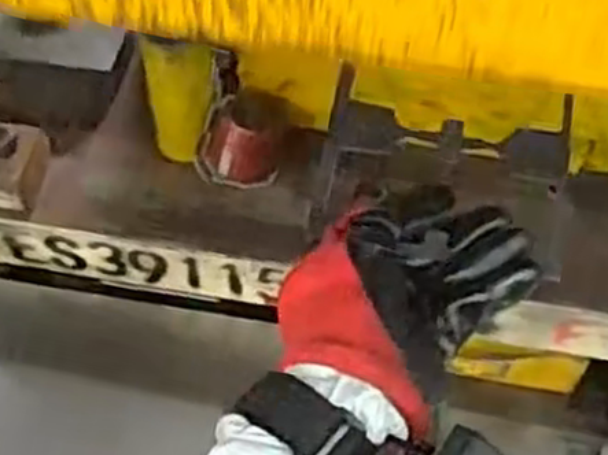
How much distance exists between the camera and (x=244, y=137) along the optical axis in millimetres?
582

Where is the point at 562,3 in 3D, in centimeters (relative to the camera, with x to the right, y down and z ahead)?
(5.8, -5.0, 23.3)

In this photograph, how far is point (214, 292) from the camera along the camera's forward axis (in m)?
0.60

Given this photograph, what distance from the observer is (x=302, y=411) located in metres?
0.38

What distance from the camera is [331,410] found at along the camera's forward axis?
375 millimetres

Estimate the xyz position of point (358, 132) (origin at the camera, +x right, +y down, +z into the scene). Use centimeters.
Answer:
(2.7, -4.6, 50.3)

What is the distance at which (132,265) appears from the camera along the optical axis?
60.5 cm

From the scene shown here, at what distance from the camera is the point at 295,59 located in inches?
23.52

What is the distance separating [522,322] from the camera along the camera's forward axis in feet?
1.88

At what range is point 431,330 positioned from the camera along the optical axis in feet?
1.49

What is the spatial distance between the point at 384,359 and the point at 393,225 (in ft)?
0.29

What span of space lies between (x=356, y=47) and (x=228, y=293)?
14.08 inches

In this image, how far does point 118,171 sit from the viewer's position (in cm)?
61.0

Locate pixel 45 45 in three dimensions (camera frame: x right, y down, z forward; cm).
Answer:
(-16.1, -11.3, 64.1)

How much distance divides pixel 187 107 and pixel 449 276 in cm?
19.1
